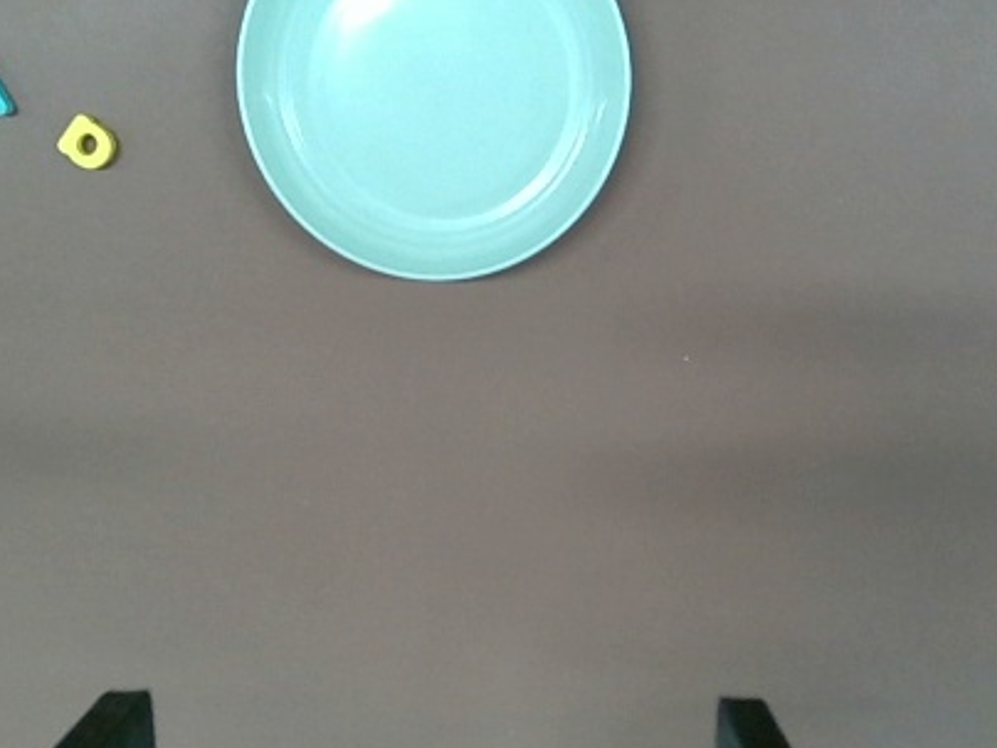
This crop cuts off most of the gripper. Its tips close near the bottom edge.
Figure out whether the mint-green plate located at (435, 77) lies left or right of the hand. Reply in plain English.
Measured against the claw, the mint-green plate lies left.
Give the along-axis distance from the fingertip plane to the mint-green plate. A rough figure will do. Reply in plain English.
To be level with the mint-green plate, the gripper must still advance 0.36 meters.
Camera frame question: should the TCP go up or down to point at the mint-green plate? Reply in plain English.
To face the mint-green plate head-on, the arm should shift in its camera frame up.
